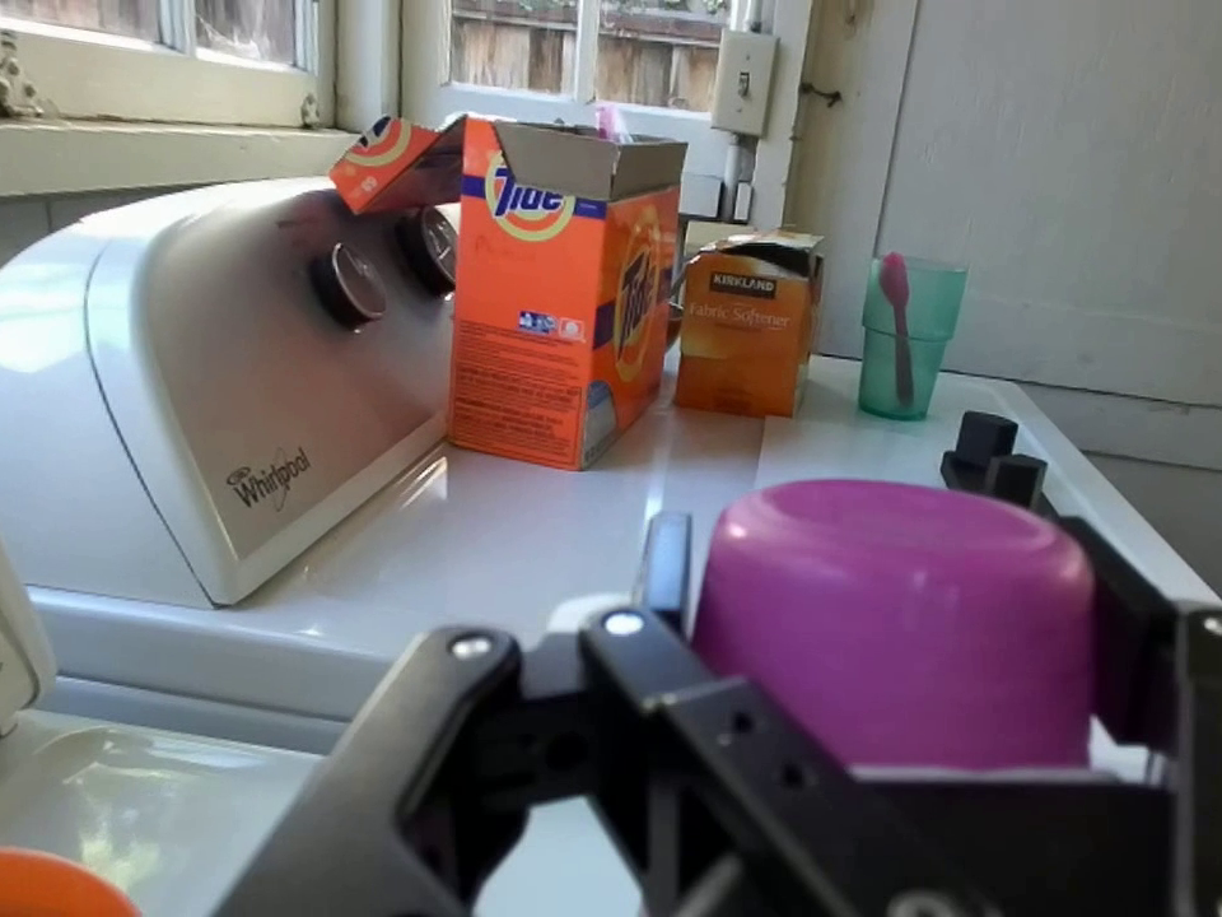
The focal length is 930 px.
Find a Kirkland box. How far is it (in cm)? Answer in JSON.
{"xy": [744, 344], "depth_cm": 79.6}
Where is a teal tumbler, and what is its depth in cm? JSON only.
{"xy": [934, 306], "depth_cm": 83.4}
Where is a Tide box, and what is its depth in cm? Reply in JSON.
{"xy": [533, 369], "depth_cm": 62.2}
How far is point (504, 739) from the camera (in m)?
0.110
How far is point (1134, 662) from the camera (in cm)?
12.8
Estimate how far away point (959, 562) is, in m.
0.125
